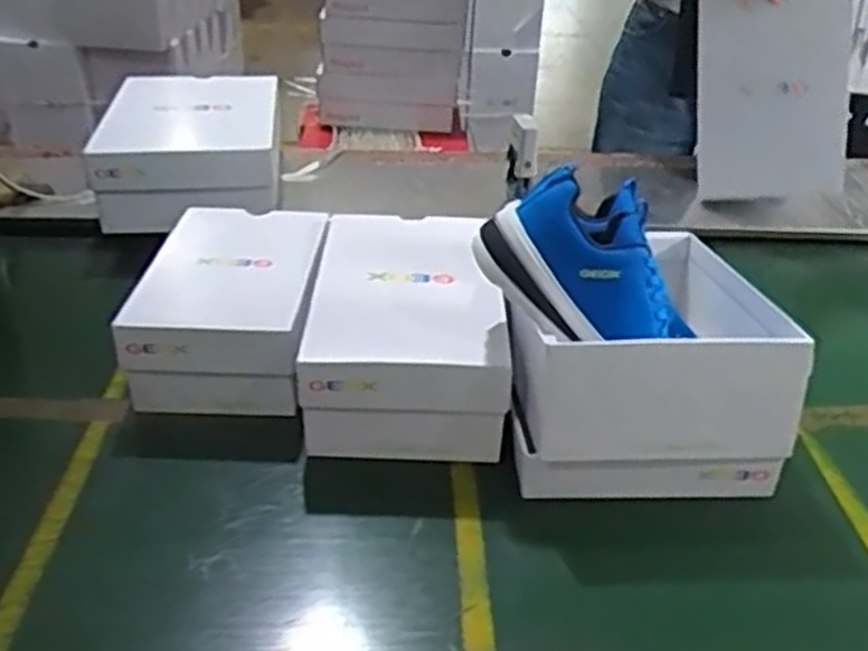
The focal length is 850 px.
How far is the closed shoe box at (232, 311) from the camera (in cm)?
89.4
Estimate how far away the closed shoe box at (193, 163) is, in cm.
112.1
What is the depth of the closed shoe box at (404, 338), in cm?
86.2
